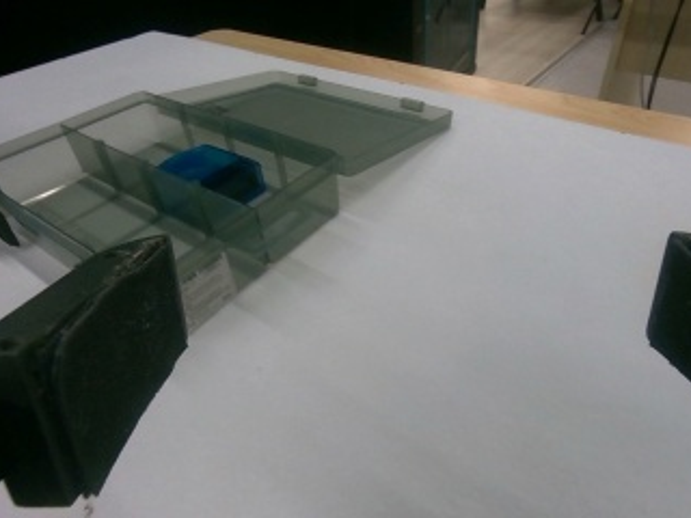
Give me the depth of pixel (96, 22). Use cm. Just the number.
85.7
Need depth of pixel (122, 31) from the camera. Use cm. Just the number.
88.8
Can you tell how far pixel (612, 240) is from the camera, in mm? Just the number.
247
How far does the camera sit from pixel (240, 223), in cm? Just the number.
23.0
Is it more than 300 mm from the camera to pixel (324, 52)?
yep
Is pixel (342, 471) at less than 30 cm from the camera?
yep
